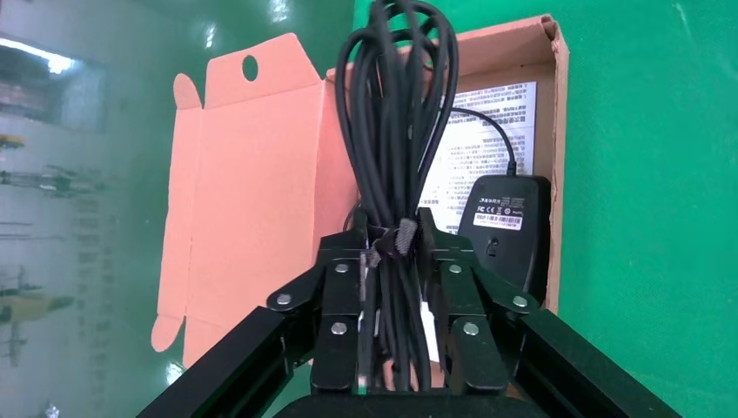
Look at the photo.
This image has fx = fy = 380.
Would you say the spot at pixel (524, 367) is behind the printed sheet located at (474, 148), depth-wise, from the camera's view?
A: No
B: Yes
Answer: A
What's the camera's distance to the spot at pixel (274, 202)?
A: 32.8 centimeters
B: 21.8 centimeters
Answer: A
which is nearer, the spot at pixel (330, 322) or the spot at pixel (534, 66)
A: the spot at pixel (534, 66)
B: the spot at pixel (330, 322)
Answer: B
